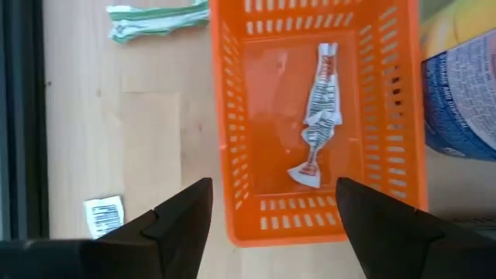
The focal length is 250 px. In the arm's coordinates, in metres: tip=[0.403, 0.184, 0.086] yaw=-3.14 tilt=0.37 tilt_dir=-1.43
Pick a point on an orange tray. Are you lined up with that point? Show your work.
Orange tray: pixel (241, 156)
Where the gripper would land: (269, 169)
Offset right in the picture ≈ -0.020 m
Offset up in the picture ≈ 0.011 m
Picture right, in the arm's axes = (cos(yaw), sin(yaw)) = (cos(-3.14), sin(-3.14)) = (-1.000, -0.002)
Picture up, in the arm's axes = (-sin(yaw), cos(yaw)) = (0.002, -1.000)
Move = offset right · picture right + offset up · picture up = -0.020 · (-1.000, -0.002) + 0.011 · (0.002, -1.000) = (0.020, -0.011) m
Goal = tip + move = (0.403, 0.184) + (0.020, -0.011) = (0.423, 0.173) m
Length of the move = √(0.020² + (-0.011)²) = 0.023 m
Lined up (within 0.02 m)? 0.023 ≥ 0.02, so no
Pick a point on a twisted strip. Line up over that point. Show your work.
Twisted strip: pixel (318, 116)
Where the gripper would land: (269, 169)
Offset right in the picture ≈ 0.034 m
Offset up in the picture ≈ 0.039 m
Picture right, in the arm's axes = (cos(yaw), sin(yaw)) = (cos(-3.14), sin(-3.14)) = (-1.000, -0.002)
Picture up, in the arm's axes = (-sin(yaw), cos(yaw)) = (0.002, -1.000)
Move = offset right · picture right + offset up · picture up = 0.034 · (-1.000, -0.002) + 0.039 · (0.002, -1.000) = (-0.034, -0.039) m
Goal = tip + move = (0.403, 0.184) + (-0.034, -0.039) = (0.369, 0.145) m
Length of the move = √((-0.034)² + (-0.039)²) = 0.052 m
Already lined up (within 0.02 m)? 0.052 ≥ 0.02, so no
